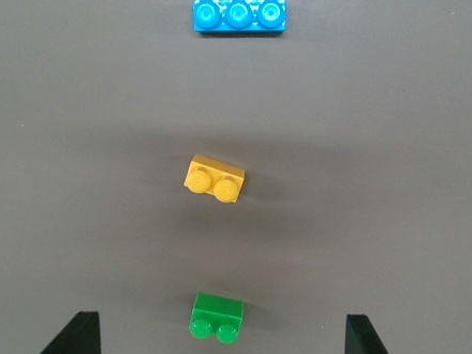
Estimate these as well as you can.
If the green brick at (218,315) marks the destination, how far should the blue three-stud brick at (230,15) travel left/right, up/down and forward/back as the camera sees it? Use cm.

Left by 2.0 cm / down by 33.3 cm / forward by 10.5 cm

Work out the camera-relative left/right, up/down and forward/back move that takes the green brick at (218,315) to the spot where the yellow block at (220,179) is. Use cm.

Right by 0.7 cm / up by 17.0 cm / back by 5.5 cm

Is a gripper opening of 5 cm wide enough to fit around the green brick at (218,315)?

No

